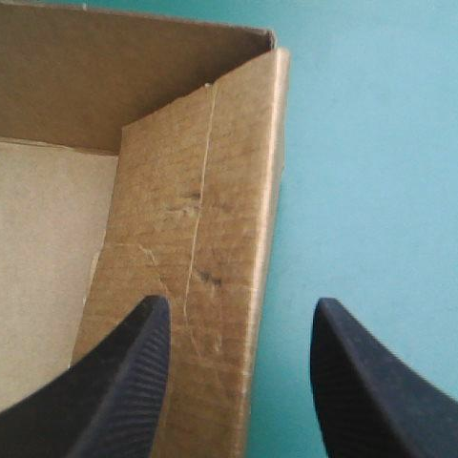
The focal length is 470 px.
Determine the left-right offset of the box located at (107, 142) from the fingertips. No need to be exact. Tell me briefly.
That's 3 in left.
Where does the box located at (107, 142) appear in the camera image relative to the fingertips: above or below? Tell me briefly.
In the camera image, the box located at (107, 142) is above the fingertips.
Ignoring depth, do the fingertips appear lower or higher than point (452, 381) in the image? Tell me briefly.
The fingertips are higher in the image.
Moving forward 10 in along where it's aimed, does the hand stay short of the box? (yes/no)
No
